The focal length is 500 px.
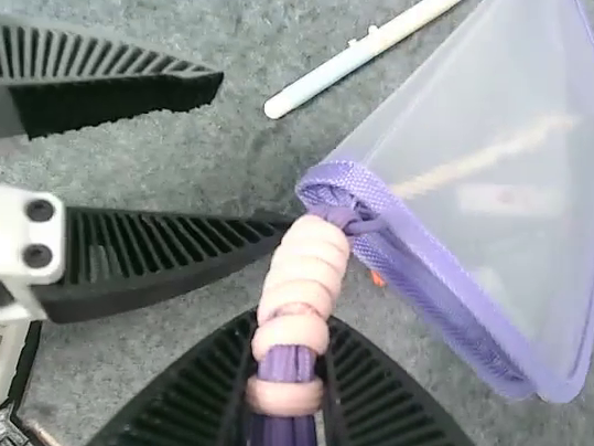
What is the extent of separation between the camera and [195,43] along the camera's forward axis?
0.971 ft

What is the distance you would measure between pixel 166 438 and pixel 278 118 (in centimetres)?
22.9

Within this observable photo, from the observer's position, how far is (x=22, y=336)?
271 millimetres

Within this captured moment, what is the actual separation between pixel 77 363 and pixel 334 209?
0.20m

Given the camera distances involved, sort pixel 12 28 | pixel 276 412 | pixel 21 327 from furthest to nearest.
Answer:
pixel 21 327 → pixel 12 28 → pixel 276 412

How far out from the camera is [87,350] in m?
0.28

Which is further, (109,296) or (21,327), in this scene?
(21,327)

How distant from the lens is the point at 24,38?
0.14 metres

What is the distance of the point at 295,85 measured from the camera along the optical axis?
0.934 ft

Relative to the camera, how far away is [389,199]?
0.14m

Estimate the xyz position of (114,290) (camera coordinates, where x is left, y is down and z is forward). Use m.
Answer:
(0.042, 0.016, 0.118)

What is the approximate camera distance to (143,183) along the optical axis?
28.7cm

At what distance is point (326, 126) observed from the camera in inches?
11.49

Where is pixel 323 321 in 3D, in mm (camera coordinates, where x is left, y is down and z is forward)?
(-6, 23, 114)

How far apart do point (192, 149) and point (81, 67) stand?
0.15 metres

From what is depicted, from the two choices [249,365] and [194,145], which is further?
[194,145]

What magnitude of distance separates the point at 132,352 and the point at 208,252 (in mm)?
167
